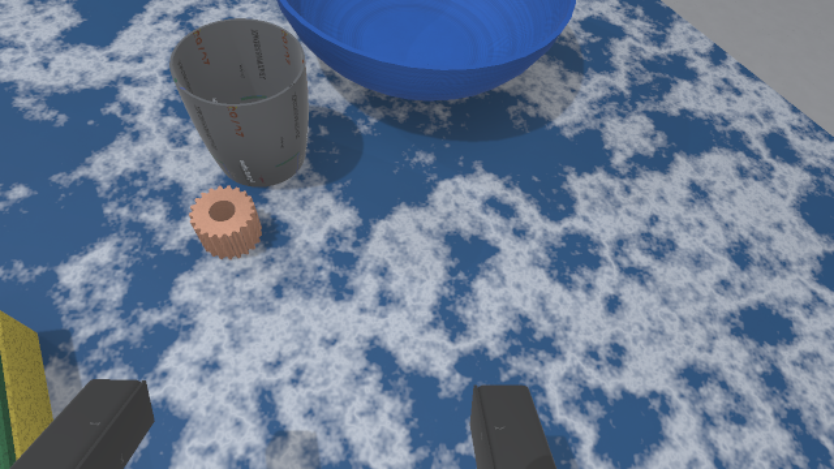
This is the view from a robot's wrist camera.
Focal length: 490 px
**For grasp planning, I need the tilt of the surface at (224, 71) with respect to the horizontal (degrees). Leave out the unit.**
86

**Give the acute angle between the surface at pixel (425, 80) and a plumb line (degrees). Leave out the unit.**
14

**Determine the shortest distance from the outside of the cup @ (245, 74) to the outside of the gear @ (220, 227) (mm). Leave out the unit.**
12

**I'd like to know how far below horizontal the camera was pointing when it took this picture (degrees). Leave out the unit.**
58

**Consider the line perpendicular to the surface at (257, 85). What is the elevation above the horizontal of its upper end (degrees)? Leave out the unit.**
6

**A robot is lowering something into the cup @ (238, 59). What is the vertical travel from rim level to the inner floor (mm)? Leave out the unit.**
56

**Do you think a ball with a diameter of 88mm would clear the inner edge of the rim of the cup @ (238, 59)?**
no

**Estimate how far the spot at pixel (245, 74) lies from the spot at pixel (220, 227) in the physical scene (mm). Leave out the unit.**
88

